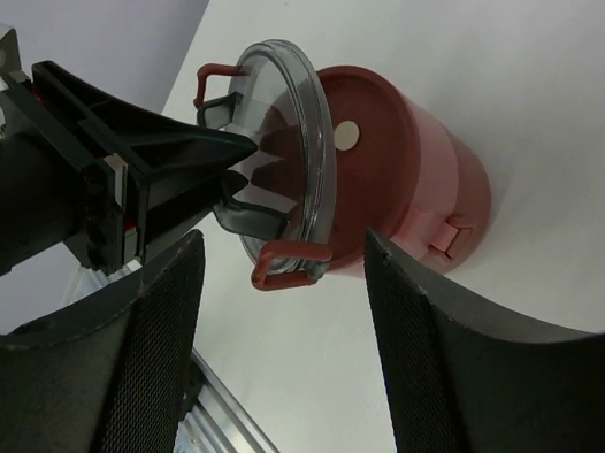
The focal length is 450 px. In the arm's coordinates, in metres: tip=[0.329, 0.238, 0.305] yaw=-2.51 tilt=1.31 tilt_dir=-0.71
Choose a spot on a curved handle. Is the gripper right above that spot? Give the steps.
Curved handle: pixel (275, 248)
Where the gripper would land: (516, 299)
Gap right in the picture ≈ -0.049 m
Gap up in the picture ≈ 0.012 m
Picture right, in the arm's axes = (cos(yaw), sin(yaw)) = (cos(-2.51), sin(-2.51)) = (-0.807, -0.590)
Picture up, in the arm's axes = (-sin(yaw), cos(yaw)) = (0.590, -0.807)
Move = gap right · picture right + gap up · picture up = -0.049 · (-0.807, -0.590) + 0.012 · (0.590, -0.807) = (0.047, 0.019) m
Goal = tip + move = (0.329, 0.238) + (0.047, 0.019) = (0.376, 0.257) m
Distance to move = √(0.047² + 0.019²) = 0.051 m
Lined up (within 0.02 m)? 0.051 ≥ 0.02, so no
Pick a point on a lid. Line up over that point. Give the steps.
Lid: pixel (275, 105)
Where the gripper would land: (516, 299)
Gap right in the picture ≈ -0.062 m
Gap up in the picture ≈ 0.103 m
Picture right, in the arm's axes = (cos(yaw), sin(yaw)) = (cos(-2.51), sin(-2.51)) = (-0.807, -0.590)
Picture up, in the arm's axes = (-sin(yaw), cos(yaw)) = (0.590, -0.807)
Move = gap right · picture right + gap up · picture up = -0.062 · (-0.807, -0.590) + 0.103 · (0.590, -0.807) = (0.111, -0.047) m
Goal = tip + move = (0.329, 0.238) + (0.111, -0.047) = (0.440, 0.191) m
Distance to move = √(0.111² + (-0.047)²) = 0.121 m
Lined up before moving (within 0.02 m)? 0.121 ≥ 0.02, so no
